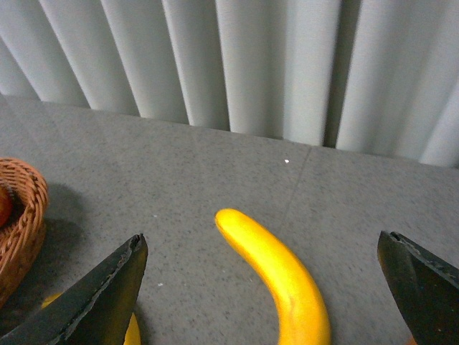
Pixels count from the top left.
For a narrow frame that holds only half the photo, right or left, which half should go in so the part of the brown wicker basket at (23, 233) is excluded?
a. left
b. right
b
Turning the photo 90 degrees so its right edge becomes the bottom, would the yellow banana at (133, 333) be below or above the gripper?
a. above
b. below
a
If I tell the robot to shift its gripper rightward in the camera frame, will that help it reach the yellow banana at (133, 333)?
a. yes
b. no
b
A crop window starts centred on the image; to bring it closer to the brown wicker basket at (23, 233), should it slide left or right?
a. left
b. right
a
